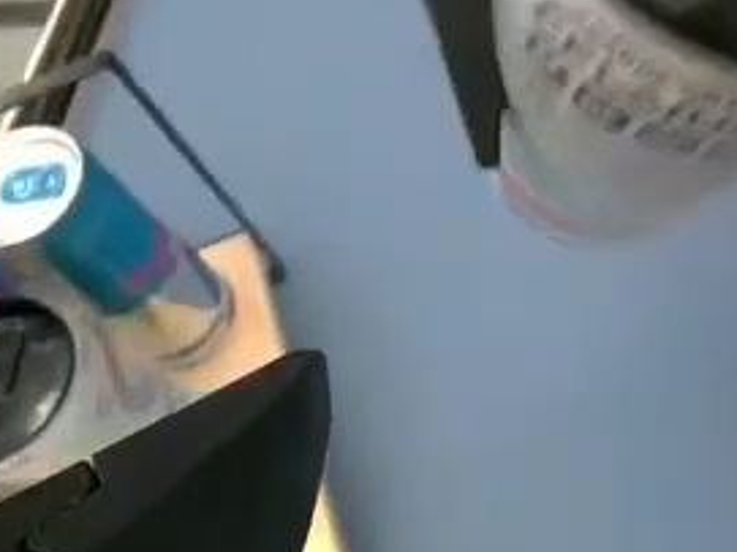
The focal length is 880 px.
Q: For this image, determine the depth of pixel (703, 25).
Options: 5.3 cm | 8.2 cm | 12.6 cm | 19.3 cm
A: 8.2 cm
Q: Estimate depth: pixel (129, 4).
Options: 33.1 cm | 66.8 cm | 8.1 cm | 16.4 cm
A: 66.8 cm
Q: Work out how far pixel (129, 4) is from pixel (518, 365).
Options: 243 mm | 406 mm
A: 406 mm
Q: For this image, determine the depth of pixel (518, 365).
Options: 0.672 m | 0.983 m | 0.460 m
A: 0.460 m
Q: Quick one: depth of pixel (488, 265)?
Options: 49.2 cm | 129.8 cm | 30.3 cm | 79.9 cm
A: 49.2 cm
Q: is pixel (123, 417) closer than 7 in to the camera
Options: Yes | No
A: No
